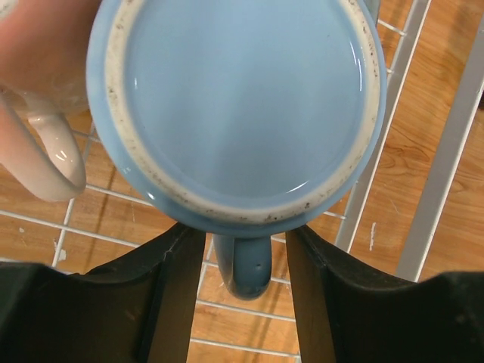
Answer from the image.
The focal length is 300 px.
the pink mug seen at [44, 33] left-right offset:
6 centimeters to the left
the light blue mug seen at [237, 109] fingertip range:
8 centimeters
